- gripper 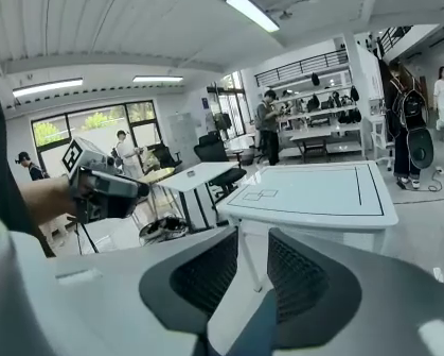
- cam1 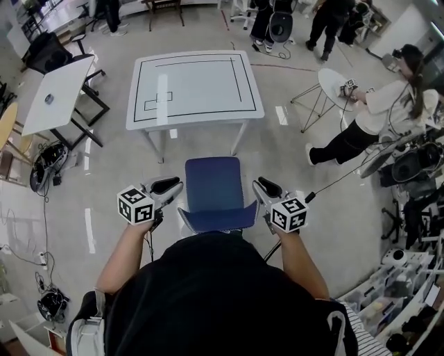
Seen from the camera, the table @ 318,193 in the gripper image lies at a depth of sixty-seven centimetres.
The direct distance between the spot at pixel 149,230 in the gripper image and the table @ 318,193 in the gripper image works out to two hundred eighteen centimetres.
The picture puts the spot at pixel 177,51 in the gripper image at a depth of two hundred sixty-two centimetres.
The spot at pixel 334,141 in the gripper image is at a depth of three hundred fourteen centimetres.
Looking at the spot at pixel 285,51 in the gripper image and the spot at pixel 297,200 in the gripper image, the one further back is the spot at pixel 285,51 in the gripper image.
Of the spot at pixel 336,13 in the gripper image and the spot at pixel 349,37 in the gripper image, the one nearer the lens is the spot at pixel 336,13 in the gripper image.
